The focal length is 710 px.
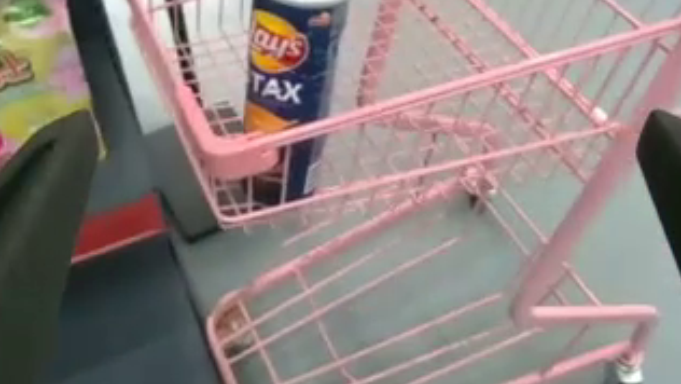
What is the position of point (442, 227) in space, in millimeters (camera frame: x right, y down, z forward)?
(190, 66, 1350)

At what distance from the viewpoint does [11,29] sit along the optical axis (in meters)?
0.62

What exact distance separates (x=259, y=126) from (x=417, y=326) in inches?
30.91

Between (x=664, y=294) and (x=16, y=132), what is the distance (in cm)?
111.7

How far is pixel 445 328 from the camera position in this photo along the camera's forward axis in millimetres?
1220

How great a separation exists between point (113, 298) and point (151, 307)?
0.06 metres

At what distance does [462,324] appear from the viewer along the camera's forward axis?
122.7 centimetres

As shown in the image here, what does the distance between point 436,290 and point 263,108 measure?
0.83 m

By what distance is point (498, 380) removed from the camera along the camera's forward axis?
1.17m

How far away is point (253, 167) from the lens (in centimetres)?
47.3

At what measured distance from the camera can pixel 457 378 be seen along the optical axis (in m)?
1.17

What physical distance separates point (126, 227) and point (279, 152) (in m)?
0.30

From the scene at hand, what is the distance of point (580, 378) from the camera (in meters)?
1.21

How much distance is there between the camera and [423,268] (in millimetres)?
1295

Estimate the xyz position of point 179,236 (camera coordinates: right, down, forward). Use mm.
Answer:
(-304, 82, 1317)

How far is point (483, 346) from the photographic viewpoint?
119.7cm

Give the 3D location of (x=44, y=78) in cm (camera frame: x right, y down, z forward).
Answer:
(-28.2, -10.7, 65.3)
